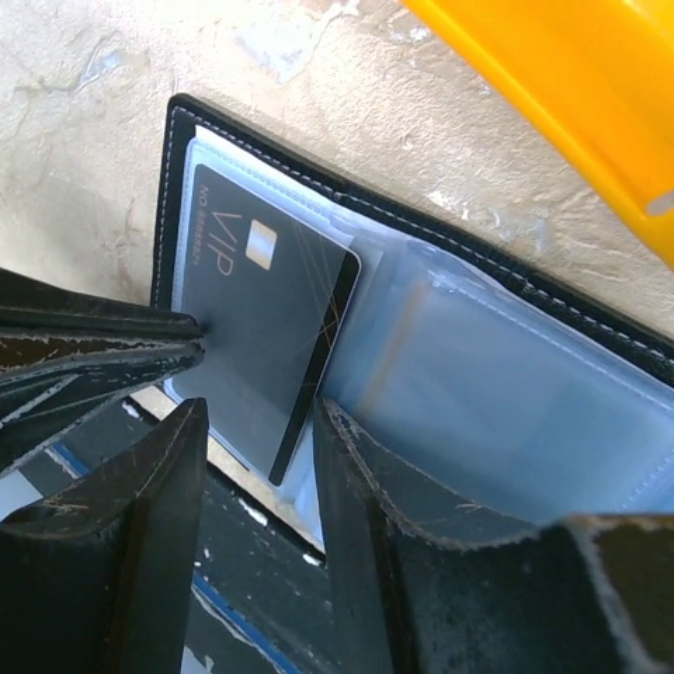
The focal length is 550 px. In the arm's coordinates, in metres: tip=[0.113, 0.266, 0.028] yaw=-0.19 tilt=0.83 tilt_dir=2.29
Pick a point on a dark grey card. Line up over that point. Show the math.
Dark grey card: at (268, 284)
Going straight down, the gripper lands at: (281, 397)
Offset right in the image ≈ -0.004 m
Offset up in the image ≈ 0.033 m
Image right, in the arm's axes = (cos(yaw), sin(yaw)) = (cos(-0.19), sin(-0.19)) = (0.982, -0.189)
Image up, in the arm's axes = (-sin(yaw), cos(yaw)) = (0.189, 0.982)
Move = offset right * image right + offset up * image up = -0.004 * (0.982, -0.189) + 0.033 * (0.189, 0.982) = (0.002, 0.033) m
New position = tip + move = (0.113, 0.266) + (0.002, 0.033) = (0.115, 0.299) m
Distance to move = sqrt(0.002^2 + 0.033^2) = 0.033 m
Lined up before moving (within 0.02 m)? 0.033 >= 0.02, so no
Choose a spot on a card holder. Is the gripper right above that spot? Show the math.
Card holder: at (527, 396)
Going straight down, the gripper lands at: (281, 397)
Offset right in the image ≈ 0.062 m
Offset up in the image ≈ 0.022 m
Image right, in the arm's axes = (cos(yaw), sin(yaw)) = (cos(-0.19), sin(-0.19)) = (0.982, -0.189)
Image up, in the arm's axes = (-sin(yaw), cos(yaw)) = (0.189, 0.982)
Move = offset right * image right + offset up * image up = 0.062 * (0.982, -0.189) + 0.022 * (0.189, 0.982) = (0.065, 0.010) m
New position = tip + move = (0.113, 0.266) + (0.065, 0.010) = (0.178, 0.276) m
Distance to move = sqrt(0.065^2 + 0.010^2) = 0.066 m
Lined up (within 0.02 m)? 0.066 >= 0.02, so no
